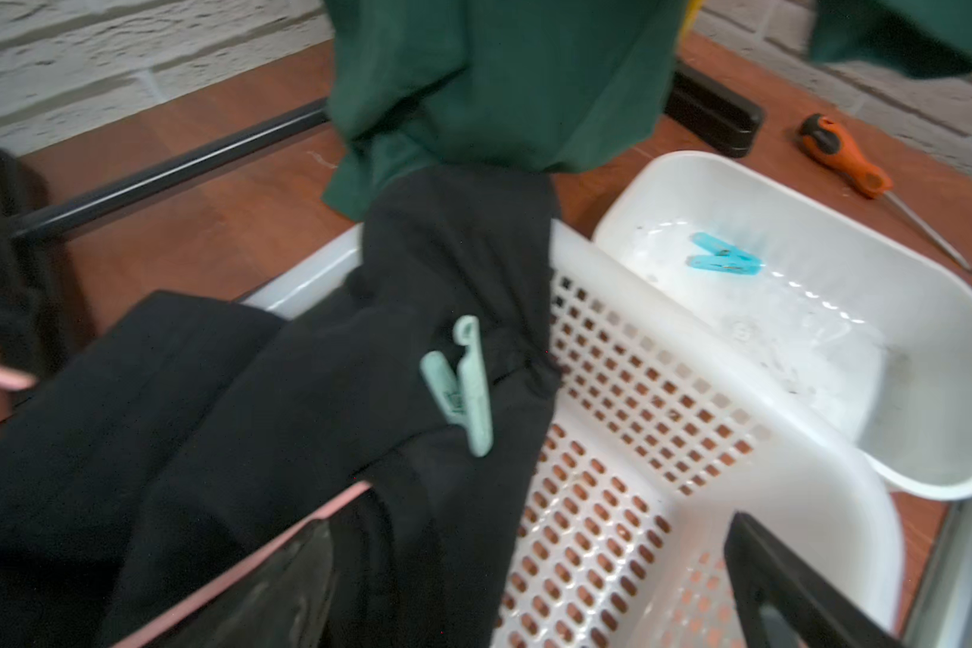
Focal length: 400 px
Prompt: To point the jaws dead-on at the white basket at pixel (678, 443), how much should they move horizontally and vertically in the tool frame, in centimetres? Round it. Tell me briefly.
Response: Move 8cm to the right and 8cm down.

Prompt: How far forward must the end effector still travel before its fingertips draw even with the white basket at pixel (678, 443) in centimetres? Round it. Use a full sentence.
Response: Ignoring sideways offset, the white basket at pixel (678, 443) is ahead of the fingertips along the gripper's pointing direction by 11cm.

